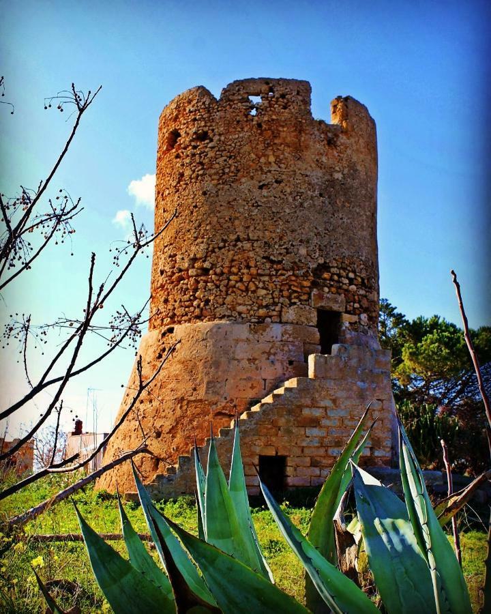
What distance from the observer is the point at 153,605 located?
150 cm

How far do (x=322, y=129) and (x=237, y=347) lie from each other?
381 cm

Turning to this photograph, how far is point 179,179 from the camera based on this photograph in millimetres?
9961

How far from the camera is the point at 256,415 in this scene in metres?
8.10

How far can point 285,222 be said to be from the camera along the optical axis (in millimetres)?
9312

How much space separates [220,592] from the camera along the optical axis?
51.8 inches

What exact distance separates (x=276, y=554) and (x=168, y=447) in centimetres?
355

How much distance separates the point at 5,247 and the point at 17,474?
6147 millimetres

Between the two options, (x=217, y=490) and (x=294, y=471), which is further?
(x=294, y=471)

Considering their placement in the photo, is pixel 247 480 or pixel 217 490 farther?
pixel 247 480

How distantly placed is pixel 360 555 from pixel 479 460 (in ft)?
35.4

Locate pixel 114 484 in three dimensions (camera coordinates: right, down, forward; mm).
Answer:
(-1888, 2568, 9047)

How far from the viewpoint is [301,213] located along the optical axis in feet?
30.8

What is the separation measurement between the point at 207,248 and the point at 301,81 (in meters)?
3.15

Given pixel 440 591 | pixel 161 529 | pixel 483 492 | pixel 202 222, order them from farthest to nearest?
1. pixel 202 222
2. pixel 483 492
3. pixel 161 529
4. pixel 440 591

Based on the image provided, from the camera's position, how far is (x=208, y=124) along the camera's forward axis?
989 centimetres

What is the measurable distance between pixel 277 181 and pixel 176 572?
337 inches

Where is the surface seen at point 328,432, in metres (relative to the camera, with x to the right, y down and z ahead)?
(1.10, 1.66, 8.27)

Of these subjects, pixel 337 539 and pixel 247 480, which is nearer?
pixel 337 539

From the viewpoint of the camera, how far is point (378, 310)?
10281mm

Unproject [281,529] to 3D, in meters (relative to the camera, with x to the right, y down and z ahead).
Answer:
(0.08, 0.53, 1.49)

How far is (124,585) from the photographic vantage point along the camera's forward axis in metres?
1.51

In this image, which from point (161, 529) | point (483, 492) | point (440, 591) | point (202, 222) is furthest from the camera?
point (202, 222)
